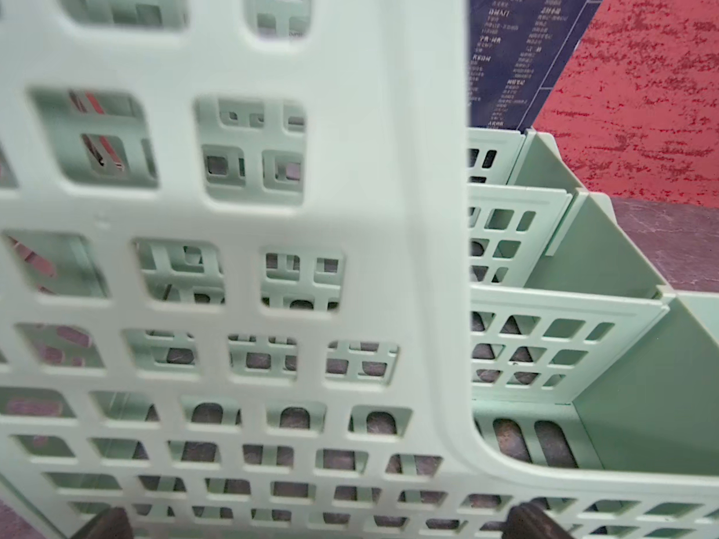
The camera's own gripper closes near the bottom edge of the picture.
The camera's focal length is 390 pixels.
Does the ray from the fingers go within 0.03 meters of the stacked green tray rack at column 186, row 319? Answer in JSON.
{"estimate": false}
